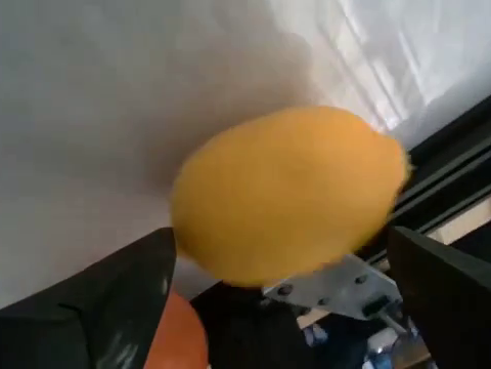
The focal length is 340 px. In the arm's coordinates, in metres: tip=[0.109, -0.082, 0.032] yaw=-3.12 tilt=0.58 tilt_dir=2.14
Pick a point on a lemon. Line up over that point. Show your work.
Lemon: at (288, 195)
Spot straight below the gripper: (281, 243)
Error right in the picture ≈ 0.003 m
Error up in the picture ≈ 0.017 m
Picture right, in the arm's axes = (cos(yaw), sin(yaw)) = (cos(-3.12), sin(-3.12)) = (-1.000, -0.022)
Picture up, in the arm's axes = (-sin(yaw), cos(yaw)) = (0.022, -1.000)
Move = error right * picture right + error up * picture up = 0.003 * (-1.000, -0.022) + 0.017 * (0.022, -1.000) = (-0.003, -0.017) m
Goal = tip + move = (0.109, -0.082) + (-0.003, -0.017) = (0.106, -0.099) m
Distance to move = sqrt((-0.003)^2 + (-0.017)^2) = 0.017 m
Already lined up (within 0.02 m)? 0.017 < 0.02, so yes
